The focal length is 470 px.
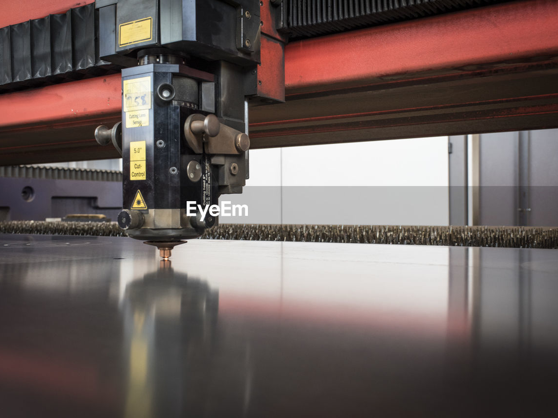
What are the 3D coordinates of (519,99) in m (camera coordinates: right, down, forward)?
(0.63, -0.29, 1.26)

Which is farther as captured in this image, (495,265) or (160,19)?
(495,265)

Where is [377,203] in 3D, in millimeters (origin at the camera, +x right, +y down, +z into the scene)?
(628, -36, 3045)

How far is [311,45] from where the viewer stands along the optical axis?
1033mm

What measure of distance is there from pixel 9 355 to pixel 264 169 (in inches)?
124

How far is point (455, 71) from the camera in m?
0.92

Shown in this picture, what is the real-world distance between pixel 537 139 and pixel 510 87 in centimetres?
296

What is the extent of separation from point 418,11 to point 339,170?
2259 mm

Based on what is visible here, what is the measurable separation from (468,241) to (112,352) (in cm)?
145

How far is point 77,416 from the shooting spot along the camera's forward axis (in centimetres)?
24

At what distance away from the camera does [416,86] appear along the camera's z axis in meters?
1.06

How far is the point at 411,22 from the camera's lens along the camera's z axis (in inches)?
36.9

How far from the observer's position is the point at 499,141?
3851 millimetres

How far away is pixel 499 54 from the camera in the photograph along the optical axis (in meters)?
0.86

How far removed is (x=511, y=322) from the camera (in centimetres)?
45

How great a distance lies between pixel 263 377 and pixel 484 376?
137 millimetres

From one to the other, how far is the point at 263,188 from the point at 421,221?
1.11 m

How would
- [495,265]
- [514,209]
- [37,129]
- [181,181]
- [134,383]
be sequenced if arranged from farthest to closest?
1. [514,209]
2. [37,129]
3. [495,265]
4. [181,181]
5. [134,383]

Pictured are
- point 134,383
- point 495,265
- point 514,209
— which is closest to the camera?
point 134,383

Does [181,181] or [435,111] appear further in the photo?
[435,111]

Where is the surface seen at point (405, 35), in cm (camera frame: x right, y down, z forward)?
(25, -34, 94)

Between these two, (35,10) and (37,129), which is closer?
(35,10)

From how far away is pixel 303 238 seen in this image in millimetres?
1791
